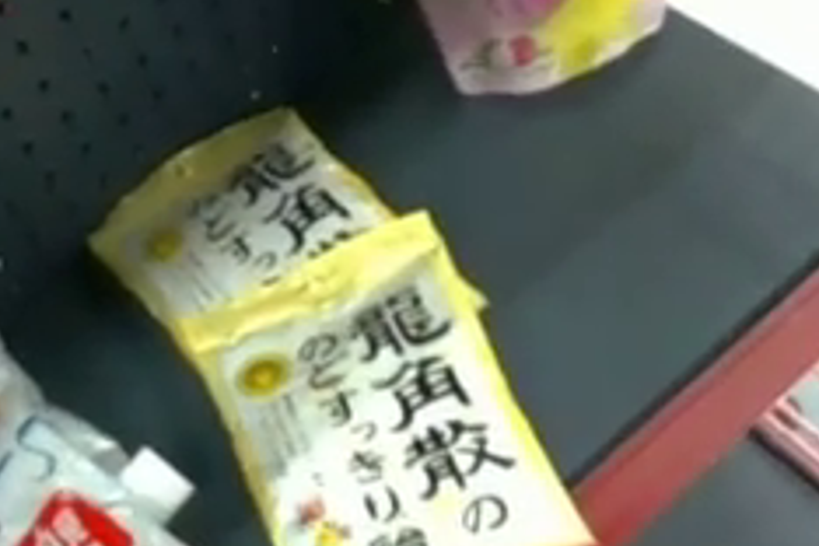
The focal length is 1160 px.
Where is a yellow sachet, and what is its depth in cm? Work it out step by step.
Pixel: (411, 498)
Endpoints: (251, 489), (503, 376)
Apparent size = √((503 - 251)² + (489 - 376)²) = 276 px
Actual size ≈ 12.4 cm
Depth = focal length · actual size / apparent size = 1160 · 12.4 / 276 = 52.1 cm
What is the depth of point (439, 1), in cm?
58.4
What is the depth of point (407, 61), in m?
0.641
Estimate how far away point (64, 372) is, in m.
0.596
